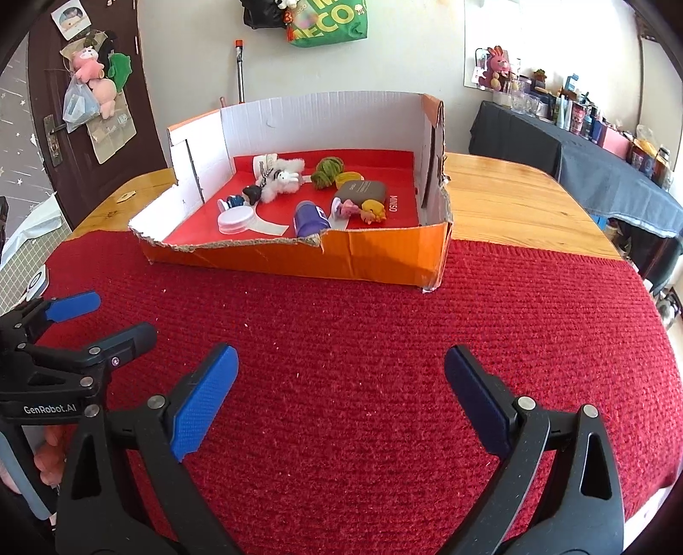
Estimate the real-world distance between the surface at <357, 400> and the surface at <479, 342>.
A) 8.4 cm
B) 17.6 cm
A) 8.4 cm
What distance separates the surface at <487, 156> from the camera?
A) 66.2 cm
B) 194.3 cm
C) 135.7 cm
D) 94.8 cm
D) 94.8 cm
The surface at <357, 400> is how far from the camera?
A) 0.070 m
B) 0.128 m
B) 0.128 m
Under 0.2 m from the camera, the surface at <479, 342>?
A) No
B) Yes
B) Yes
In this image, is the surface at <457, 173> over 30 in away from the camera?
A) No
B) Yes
A) No
